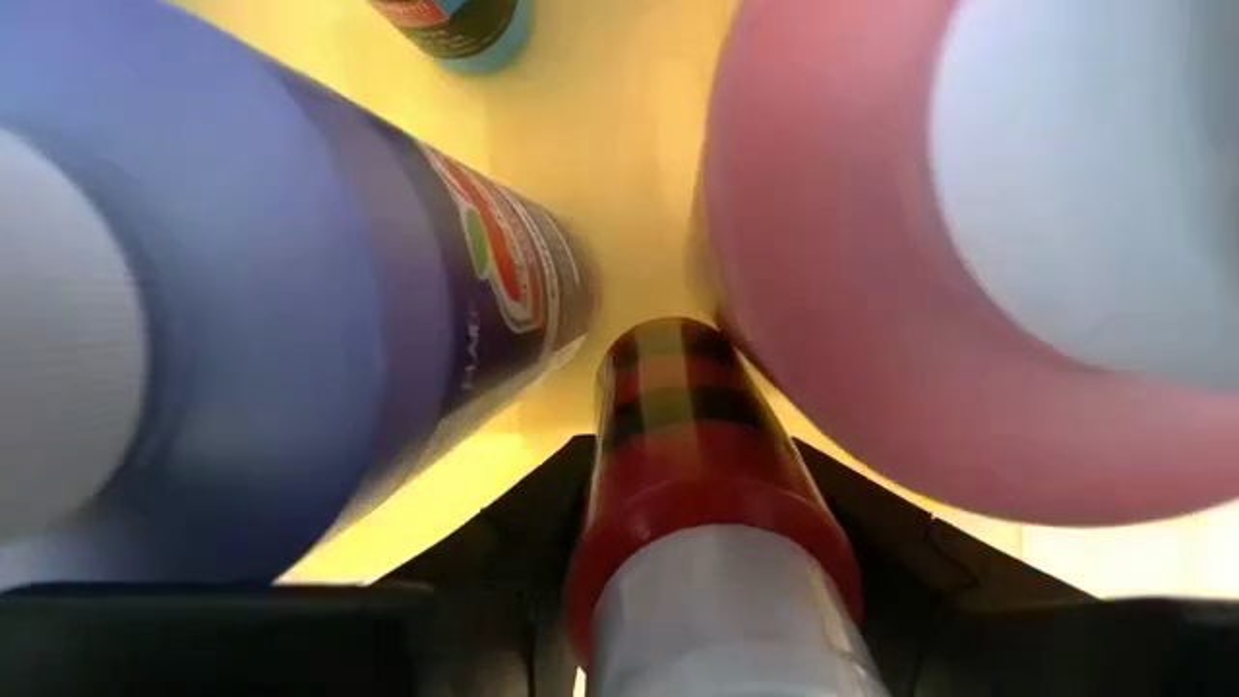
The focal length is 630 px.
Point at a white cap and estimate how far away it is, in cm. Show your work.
Location: (721, 616)
Edges: (595, 610), (845, 610)
Size in the image = 845 - 595 = 250 px
Actual size ~ 2.3 cm
Distance from the camera = focal length * actual size / size in the image = 630 * 2.3 / 250 = 5.8 cm
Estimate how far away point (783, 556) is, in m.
0.061
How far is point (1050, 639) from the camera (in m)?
0.044
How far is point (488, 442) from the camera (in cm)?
18.7
